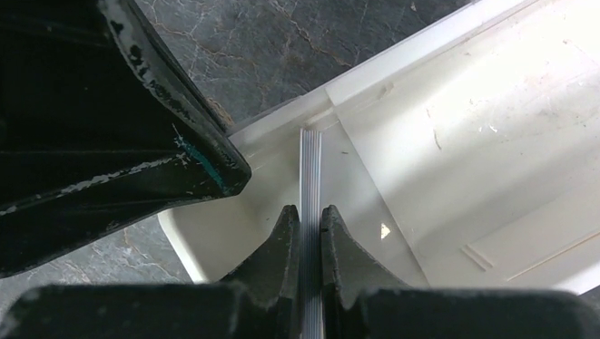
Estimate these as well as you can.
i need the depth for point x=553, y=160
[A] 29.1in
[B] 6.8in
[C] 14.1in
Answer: [B] 6.8in
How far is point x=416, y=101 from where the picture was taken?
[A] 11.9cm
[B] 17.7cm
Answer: [B] 17.7cm
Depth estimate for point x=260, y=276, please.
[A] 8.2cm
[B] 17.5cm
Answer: [A] 8.2cm
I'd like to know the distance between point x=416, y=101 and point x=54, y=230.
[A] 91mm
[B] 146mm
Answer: [B] 146mm
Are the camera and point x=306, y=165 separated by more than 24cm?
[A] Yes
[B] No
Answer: [B] No
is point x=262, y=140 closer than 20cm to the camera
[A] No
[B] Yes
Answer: [B] Yes
